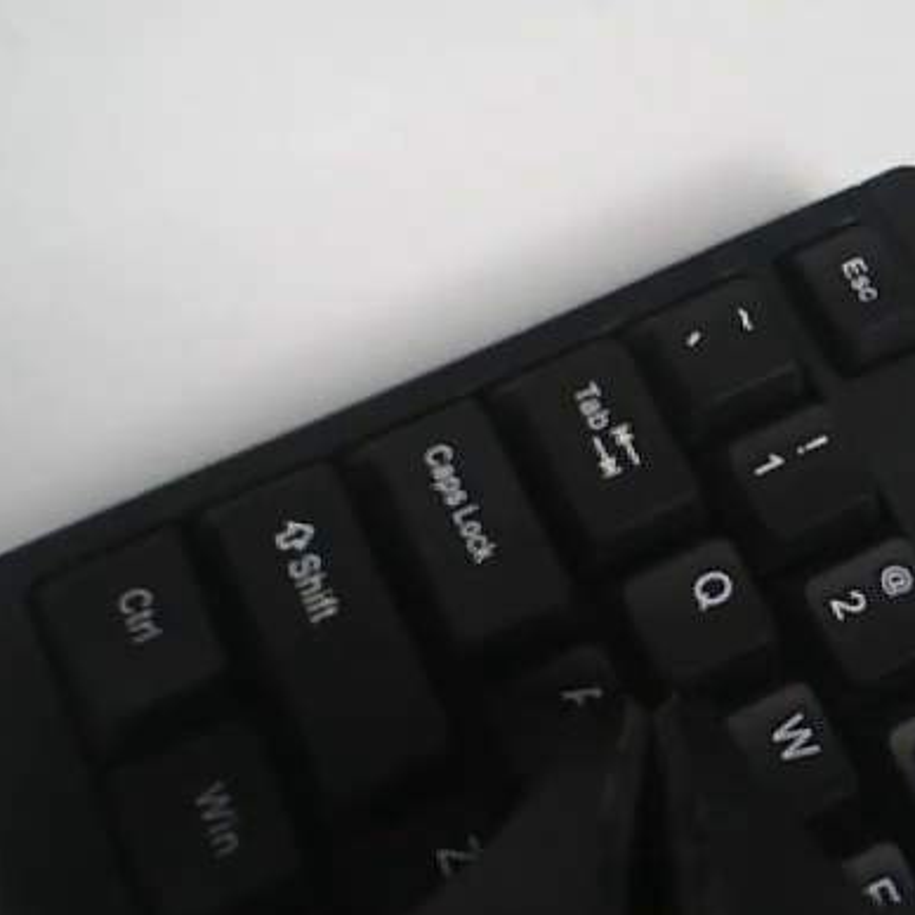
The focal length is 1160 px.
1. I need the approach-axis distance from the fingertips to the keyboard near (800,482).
The keyboard near (800,482) is 1.1 in ahead.
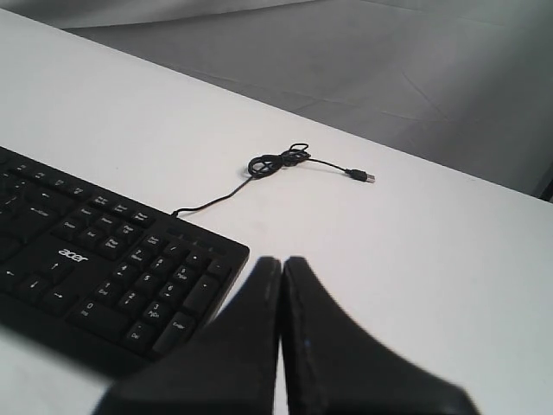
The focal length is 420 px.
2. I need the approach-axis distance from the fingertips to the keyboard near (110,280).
The keyboard near (110,280) is 6.4 in ahead.
